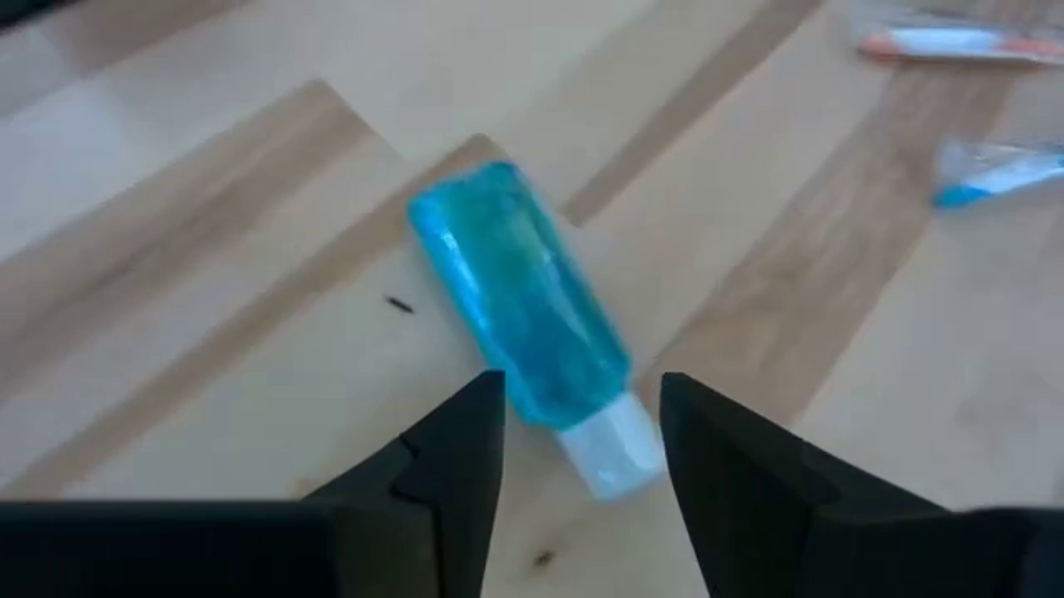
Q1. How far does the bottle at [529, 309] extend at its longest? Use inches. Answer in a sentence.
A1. Along its longest axis, the bottle at [529, 309] measures 3.7 in.

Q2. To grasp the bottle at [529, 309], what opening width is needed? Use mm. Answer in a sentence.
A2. A gripper closing on the bottle at [529, 309] needs an opening of about 32 mm.

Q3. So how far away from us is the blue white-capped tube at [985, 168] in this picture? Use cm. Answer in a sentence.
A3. The estimated depth of the blue white-capped tube at [985, 168] from the camera is 21.4 cm.

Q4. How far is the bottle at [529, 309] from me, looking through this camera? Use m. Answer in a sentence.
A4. Along the camera's viewing axis, the bottle at [529, 309] is 0.135 m out.

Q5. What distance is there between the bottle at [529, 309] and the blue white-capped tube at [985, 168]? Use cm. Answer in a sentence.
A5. Measured point to point, the bottle at [529, 309] and the blue white-capped tube at [985, 168] are 20.6 cm apart.

